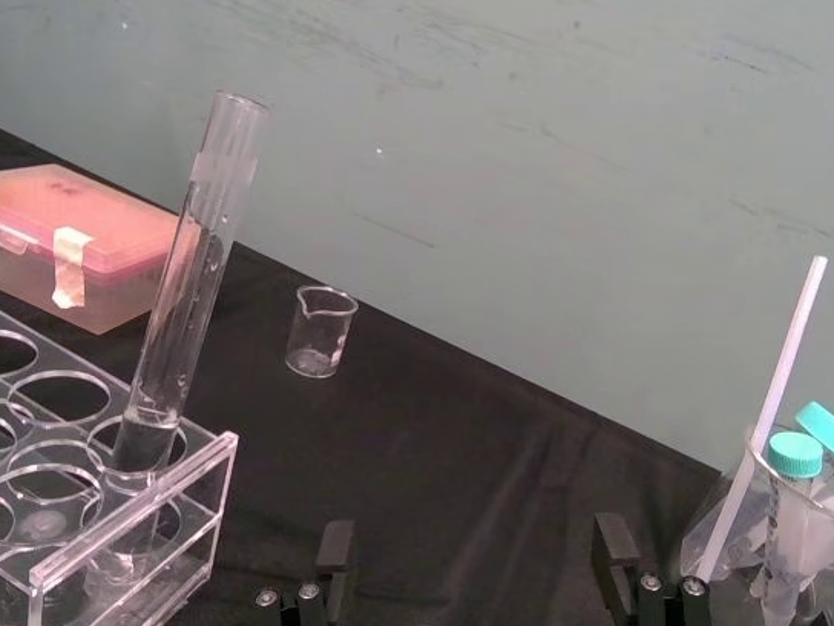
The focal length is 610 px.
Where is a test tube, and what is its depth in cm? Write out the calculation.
Pixel: (224, 168)
Opposite edges: (137, 471), (244, 98)
Size in the image = sqrt((244 - 137)**2 + (471 - 98)**2) = 388 px
Actual size ~ 12.8 cm
Depth = focal length * actual size / size in the image = 610 * 12.8 / 388 = 20.1 cm
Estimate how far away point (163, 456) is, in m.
0.21
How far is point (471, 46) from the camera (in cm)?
68.1
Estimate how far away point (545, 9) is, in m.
0.64
